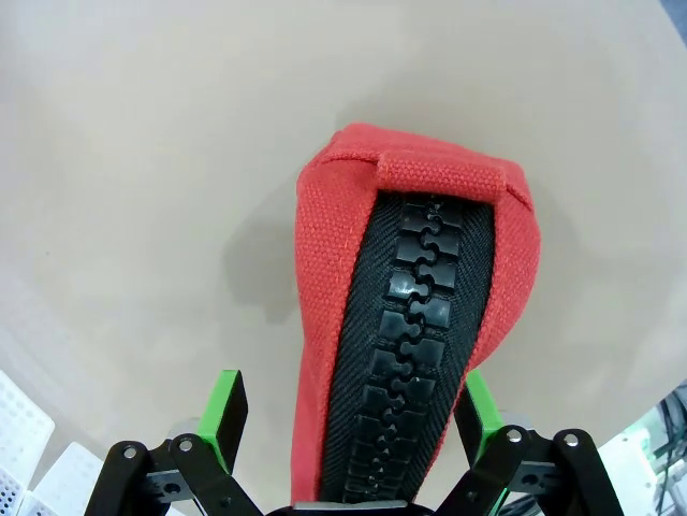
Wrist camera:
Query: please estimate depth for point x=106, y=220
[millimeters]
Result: Roughly 172 millimeters
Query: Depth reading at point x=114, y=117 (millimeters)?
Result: Roughly 150 millimeters
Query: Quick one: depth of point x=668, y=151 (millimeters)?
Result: Roughly 139 millimeters
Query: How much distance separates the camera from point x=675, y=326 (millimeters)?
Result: Roughly 180 millimeters
